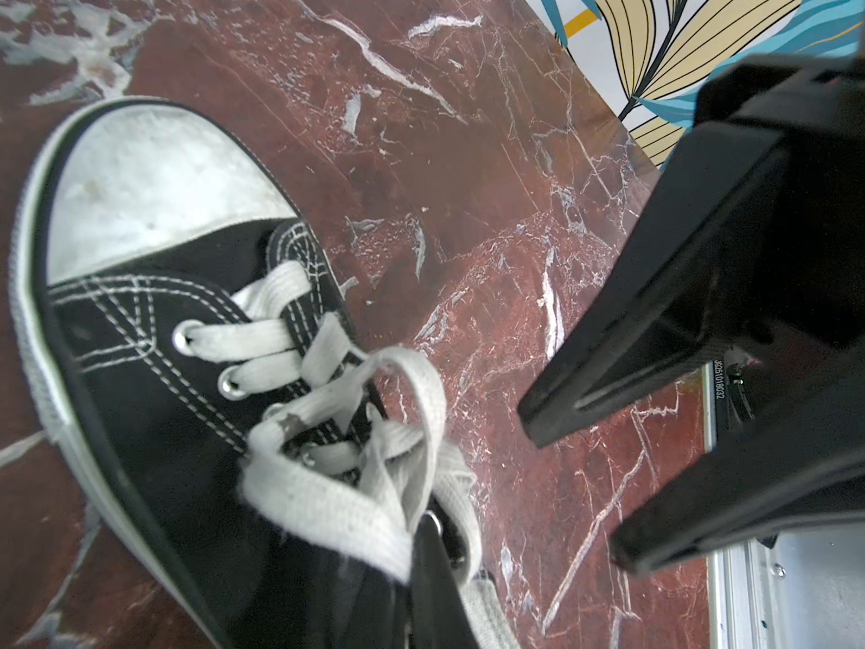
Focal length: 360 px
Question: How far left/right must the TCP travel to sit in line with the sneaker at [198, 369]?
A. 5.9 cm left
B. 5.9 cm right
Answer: A. 5.9 cm left

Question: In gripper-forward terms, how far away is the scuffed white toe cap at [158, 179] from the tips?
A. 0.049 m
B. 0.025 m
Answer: A. 0.049 m

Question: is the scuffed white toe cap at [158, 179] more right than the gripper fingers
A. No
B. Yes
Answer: A. No

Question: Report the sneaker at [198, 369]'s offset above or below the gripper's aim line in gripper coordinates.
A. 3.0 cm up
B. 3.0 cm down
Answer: A. 3.0 cm up

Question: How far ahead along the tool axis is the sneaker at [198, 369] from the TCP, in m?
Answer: 0.025 m

